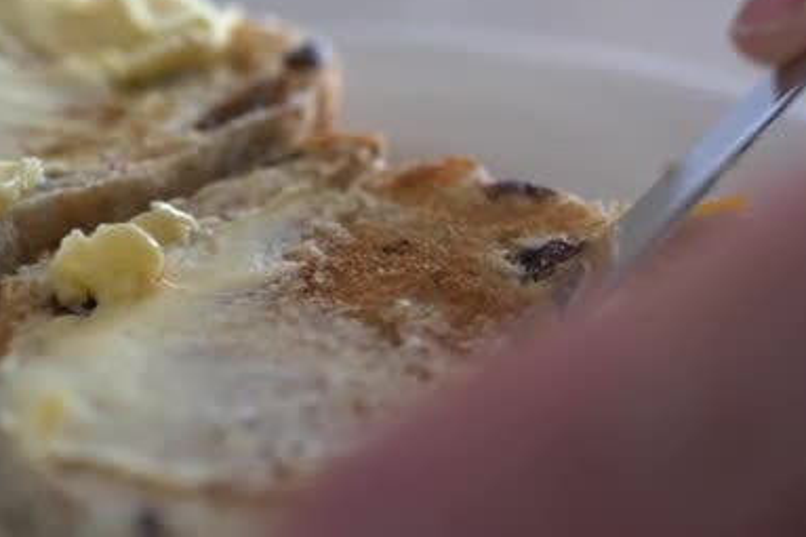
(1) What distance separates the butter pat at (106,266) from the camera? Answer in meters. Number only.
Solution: 0.270
